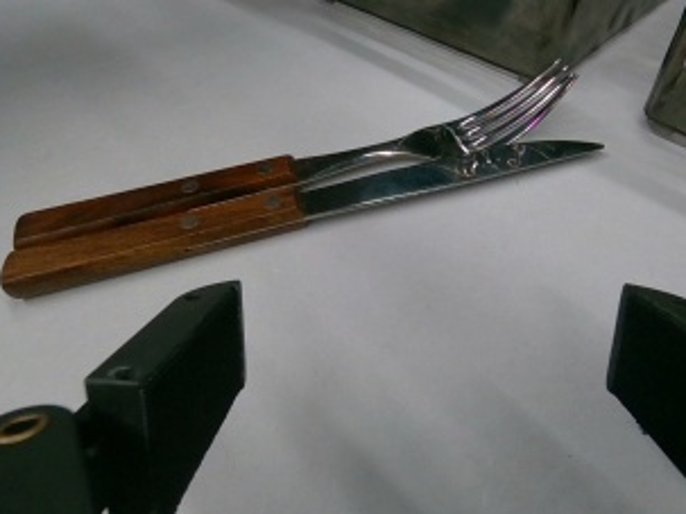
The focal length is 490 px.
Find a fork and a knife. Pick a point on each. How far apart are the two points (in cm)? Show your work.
Fork: pixel (496, 125), depth ≈ 18.2 cm
Knife: pixel (53, 266), depth ≈ 15.1 cm
Gap in the image plane ≈ 15.4 cm
Depth gap = 18.2 - 15.1 = 3.1 cm
Straight-line distance = √(gap in the image plane² + depth gap²) = √(15.4² + 3.1²) = 15.7 cm
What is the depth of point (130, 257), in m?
0.153
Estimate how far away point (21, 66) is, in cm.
25.3
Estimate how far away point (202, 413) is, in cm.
7.4
